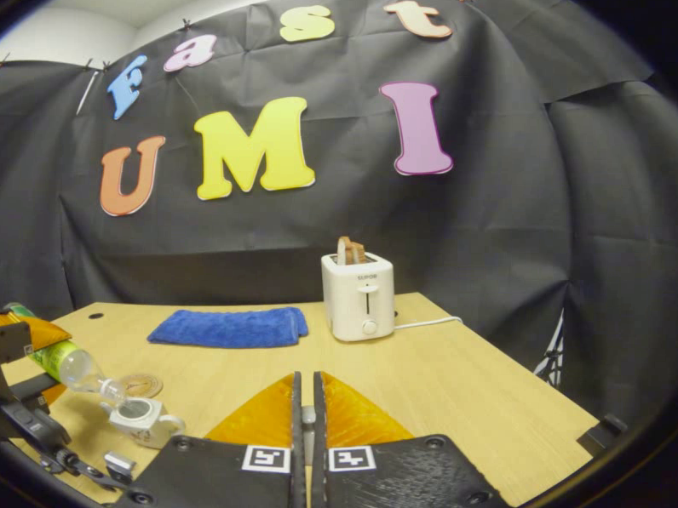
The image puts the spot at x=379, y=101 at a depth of six hundred nineteen millimetres.
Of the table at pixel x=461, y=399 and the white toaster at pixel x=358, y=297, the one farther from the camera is the white toaster.
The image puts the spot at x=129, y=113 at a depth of six hundred ninety-three millimetres.
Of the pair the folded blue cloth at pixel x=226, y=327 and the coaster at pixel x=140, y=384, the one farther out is the folded blue cloth.
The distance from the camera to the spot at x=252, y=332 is five hundred thirty-two millimetres.
